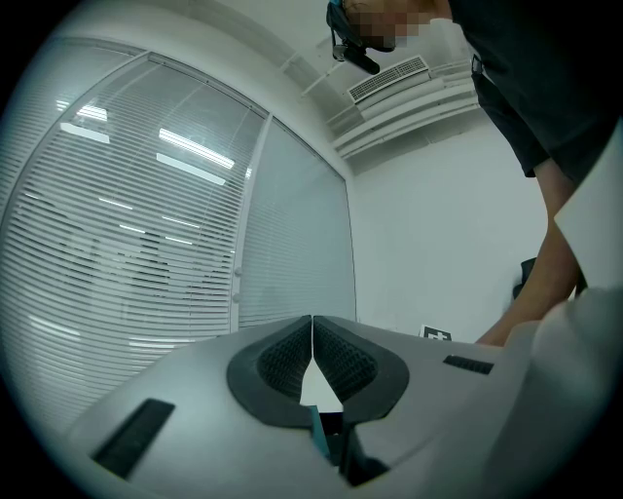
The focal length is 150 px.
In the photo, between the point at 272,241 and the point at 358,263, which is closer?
the point at 272,241

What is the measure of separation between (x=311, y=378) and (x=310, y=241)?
779 millimetres

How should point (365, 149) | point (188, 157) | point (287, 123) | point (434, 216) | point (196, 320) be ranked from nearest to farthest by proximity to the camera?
point (196, 320)
point (188, 157)
point (287, 123)
point (434, 216)
point (365, 149)

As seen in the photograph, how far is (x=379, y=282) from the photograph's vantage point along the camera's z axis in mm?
1368

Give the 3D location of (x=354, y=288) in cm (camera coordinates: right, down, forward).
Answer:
(42.2, 39.0, 136.5)

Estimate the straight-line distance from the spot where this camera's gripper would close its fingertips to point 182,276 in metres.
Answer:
0.581

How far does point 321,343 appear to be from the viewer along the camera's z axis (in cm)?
9.0

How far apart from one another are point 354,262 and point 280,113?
61.85 inches

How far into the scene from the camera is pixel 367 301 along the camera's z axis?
1.385 meters

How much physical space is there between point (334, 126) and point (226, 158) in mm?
2009

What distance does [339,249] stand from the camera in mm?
1278

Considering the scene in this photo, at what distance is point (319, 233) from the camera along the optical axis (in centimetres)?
110.5

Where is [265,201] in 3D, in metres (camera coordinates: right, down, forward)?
(-0.260, -0.269, 0.786)

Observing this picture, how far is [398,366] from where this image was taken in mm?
45

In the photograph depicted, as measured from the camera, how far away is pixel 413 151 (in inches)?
55.35

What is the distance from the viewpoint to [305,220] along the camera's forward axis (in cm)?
101.1

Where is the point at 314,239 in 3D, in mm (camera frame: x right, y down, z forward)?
(26, -69, 1047)

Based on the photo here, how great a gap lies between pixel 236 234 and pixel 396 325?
1.470 meters

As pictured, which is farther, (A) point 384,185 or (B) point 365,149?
(B) point 365,149

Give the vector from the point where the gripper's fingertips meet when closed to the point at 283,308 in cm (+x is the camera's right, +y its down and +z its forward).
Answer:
(-15.4, 26.4, 63.0)

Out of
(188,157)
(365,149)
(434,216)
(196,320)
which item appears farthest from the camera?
(365,149)

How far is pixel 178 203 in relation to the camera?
1.483 ft

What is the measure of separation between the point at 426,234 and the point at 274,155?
4.838 ft

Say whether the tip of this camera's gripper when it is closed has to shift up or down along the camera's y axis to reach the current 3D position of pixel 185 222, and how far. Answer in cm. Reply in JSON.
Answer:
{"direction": "up", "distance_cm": 15.6}

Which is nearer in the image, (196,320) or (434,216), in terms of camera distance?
(196,320)

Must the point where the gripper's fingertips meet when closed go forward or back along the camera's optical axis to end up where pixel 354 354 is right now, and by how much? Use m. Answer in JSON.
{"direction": "back", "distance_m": 0.047}

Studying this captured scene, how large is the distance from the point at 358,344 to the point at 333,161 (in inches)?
72.97
